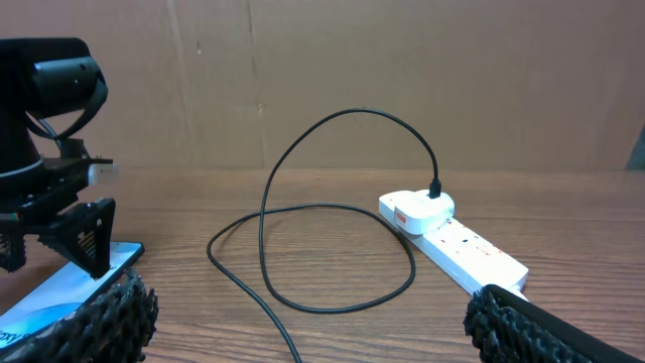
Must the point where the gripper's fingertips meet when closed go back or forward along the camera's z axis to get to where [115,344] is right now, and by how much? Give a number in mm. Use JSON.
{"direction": "back", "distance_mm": 18}

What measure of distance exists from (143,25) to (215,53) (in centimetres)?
13.2

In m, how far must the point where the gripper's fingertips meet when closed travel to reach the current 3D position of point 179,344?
0.261

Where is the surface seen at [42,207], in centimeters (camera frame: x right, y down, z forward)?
(-24.0, 2.3, 28.1)

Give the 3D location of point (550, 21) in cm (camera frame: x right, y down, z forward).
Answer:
(35.5, -24.4, 49.7)

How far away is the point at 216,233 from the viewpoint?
1.480 feet

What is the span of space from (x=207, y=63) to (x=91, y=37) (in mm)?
216

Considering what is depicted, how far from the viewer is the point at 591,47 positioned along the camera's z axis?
50.6cm

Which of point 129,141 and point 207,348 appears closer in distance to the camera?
point 207,348

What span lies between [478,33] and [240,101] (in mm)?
417

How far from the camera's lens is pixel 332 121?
60.1cm

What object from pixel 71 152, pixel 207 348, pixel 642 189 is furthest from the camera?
pixel 642 189

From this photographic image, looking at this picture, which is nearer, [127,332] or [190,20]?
[127,332]

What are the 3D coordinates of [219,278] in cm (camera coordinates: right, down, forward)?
(-11.3, 11.1, 36.9)

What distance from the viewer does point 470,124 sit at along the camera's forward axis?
0.577 meters

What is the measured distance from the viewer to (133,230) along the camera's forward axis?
463 mm

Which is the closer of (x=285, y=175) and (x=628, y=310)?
(x=628, y=310)

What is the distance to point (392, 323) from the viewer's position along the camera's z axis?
306 mm

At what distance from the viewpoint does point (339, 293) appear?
1.119 feet

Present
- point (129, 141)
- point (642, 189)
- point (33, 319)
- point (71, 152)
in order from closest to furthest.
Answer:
point (33, 319) < point (71, 152) < point (642, 189) < point (129, 141)

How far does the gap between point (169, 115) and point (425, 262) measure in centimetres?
53.1

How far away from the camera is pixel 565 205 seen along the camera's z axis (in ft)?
1.575

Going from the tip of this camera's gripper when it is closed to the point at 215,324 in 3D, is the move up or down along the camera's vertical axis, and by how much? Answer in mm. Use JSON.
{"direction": "down", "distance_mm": 103}

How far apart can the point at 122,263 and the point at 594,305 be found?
50.6 centimetres

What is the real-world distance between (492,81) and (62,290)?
2.170 feet

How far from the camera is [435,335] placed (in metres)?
0.292

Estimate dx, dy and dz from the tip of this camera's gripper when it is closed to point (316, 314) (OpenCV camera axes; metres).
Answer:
(-0.002, 0.096, 0.224)
